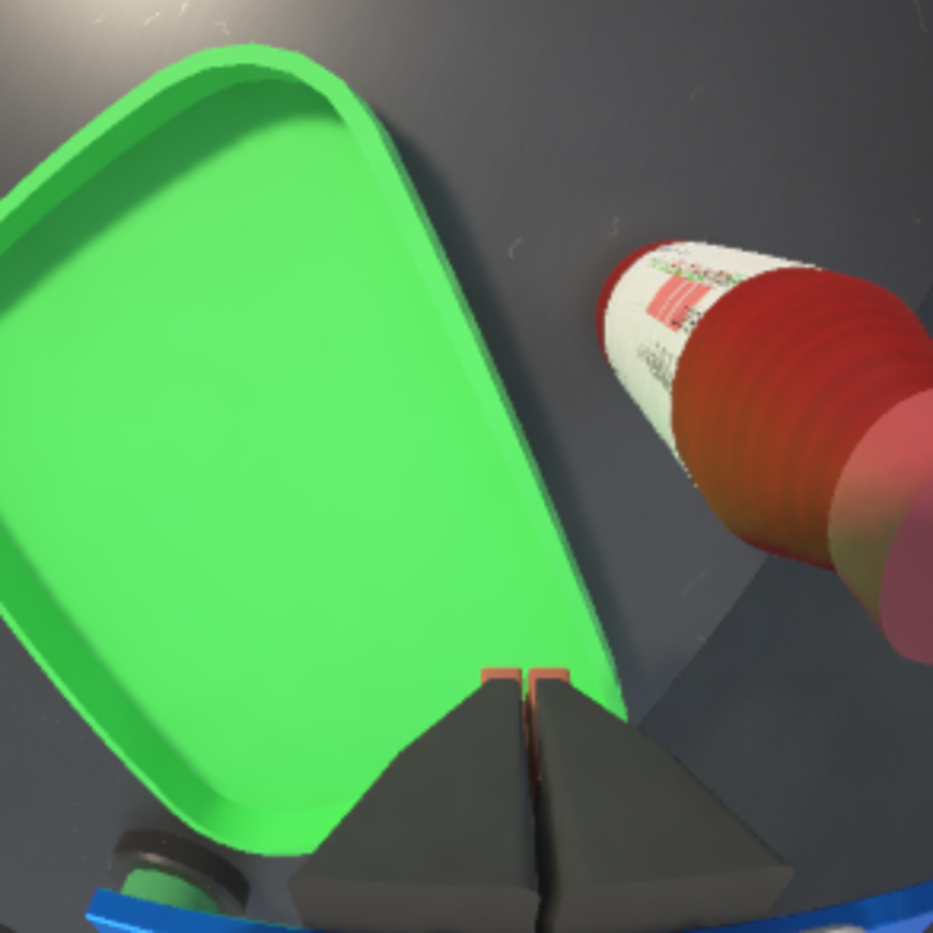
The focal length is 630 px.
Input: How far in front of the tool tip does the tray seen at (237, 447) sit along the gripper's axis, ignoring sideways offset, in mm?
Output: 83 mm.
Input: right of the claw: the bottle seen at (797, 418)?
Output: Yes.
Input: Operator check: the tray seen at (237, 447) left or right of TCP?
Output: Left.
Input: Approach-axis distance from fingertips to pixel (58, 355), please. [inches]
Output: 3.3 in.
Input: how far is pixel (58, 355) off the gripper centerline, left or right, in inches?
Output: Left: 5.9 in.
